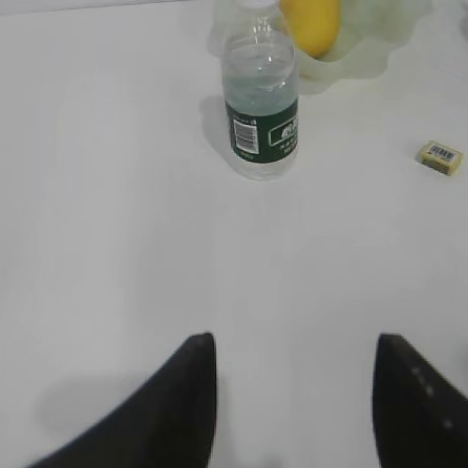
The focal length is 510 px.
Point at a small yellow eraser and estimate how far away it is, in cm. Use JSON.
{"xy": [437, 156], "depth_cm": 45.5}
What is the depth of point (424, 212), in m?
0.43
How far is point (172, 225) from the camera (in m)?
0.43
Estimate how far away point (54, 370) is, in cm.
35.8
